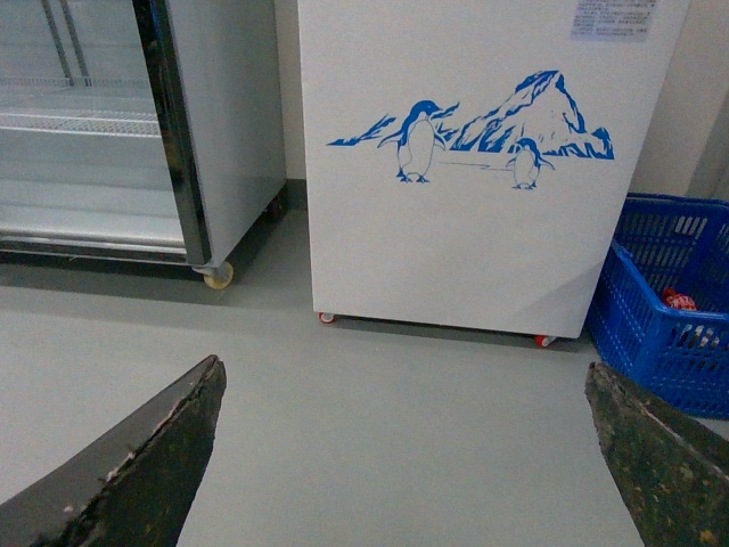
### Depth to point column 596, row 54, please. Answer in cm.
59 cm from the camera.

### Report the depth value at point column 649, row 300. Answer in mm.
Approximately 670 mm.

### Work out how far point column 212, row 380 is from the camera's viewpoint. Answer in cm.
About 9 cm.

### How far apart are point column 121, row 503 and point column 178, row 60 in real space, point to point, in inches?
About 30 in apart.

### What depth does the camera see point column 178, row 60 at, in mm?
I'd say 692 mm.

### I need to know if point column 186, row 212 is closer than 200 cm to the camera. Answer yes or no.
yes

